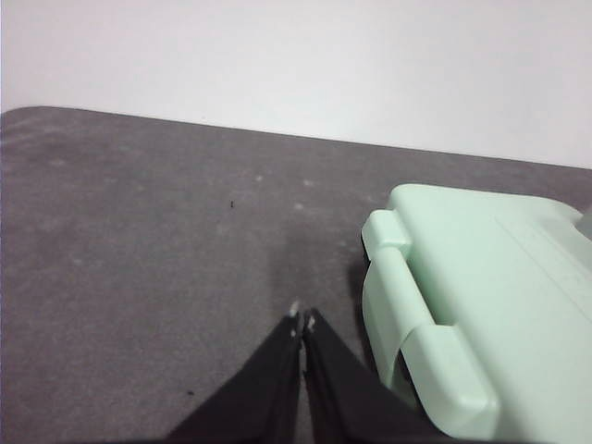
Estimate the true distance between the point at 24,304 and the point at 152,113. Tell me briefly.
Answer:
~452mm
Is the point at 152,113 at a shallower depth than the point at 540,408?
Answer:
No
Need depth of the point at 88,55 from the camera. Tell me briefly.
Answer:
The depth is 625mm.
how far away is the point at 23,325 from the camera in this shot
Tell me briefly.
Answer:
About 278mm.
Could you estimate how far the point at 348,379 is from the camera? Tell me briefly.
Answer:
The point at 348,379 sits about 81mm away.
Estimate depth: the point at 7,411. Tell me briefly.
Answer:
It's 225mm away.
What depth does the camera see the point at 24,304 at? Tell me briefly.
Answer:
Roughly 292mm.
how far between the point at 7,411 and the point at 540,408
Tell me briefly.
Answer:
Just about 261mm.
